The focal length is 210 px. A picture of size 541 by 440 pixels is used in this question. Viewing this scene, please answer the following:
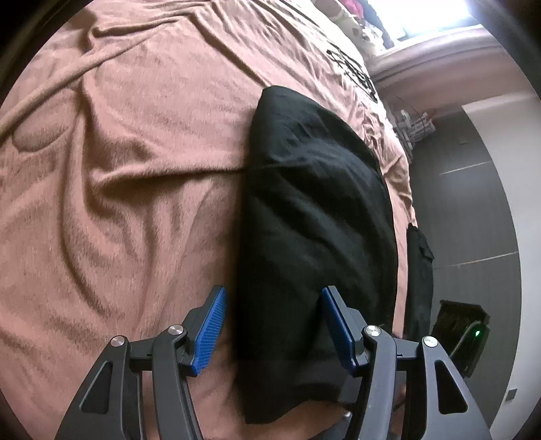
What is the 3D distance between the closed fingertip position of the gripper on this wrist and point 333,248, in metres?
0.05

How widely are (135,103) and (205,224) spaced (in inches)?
3.88

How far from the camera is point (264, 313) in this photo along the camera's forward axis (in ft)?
0.36

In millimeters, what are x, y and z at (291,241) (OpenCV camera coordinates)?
(12, 5, 125)

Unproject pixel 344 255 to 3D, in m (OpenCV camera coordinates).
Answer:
(0.053, 0.015, 0.144)

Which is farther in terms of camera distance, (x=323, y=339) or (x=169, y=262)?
(x=323, y=339)

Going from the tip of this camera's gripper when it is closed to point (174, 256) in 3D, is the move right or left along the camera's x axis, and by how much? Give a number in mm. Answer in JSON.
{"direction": "left", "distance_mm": 52}

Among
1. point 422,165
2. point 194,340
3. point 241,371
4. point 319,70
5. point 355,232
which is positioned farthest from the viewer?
point 422,165

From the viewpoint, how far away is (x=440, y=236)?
1.09m

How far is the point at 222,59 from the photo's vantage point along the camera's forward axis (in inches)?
6.17

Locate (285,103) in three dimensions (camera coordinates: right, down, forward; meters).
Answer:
(0.012, -0.117, 0.159)

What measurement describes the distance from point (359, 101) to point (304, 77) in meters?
0.20

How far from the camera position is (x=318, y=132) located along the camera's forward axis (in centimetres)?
17.2

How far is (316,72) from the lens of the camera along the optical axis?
28.5cm

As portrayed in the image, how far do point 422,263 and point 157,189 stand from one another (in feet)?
1.98

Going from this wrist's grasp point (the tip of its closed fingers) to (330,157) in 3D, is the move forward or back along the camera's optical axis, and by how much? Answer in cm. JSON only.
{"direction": "forward", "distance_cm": 2.8}

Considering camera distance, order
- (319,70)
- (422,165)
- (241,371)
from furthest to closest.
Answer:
(422,165) > (319,70) > (241,371)

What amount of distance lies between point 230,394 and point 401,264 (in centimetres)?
42.6

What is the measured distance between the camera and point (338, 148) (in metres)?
0.18

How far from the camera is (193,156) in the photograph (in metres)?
0.12

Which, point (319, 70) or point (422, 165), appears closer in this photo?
point (319, 70)

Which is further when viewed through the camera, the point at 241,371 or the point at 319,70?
the point at 319,70

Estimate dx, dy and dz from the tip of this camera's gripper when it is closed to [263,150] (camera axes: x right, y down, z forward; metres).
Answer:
(-0.006, -0.092, 0.003)

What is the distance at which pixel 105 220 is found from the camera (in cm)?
8.0

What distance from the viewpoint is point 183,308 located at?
3.96 inches

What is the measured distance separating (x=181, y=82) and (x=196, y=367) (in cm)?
18.6

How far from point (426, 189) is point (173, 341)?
1.72 metres
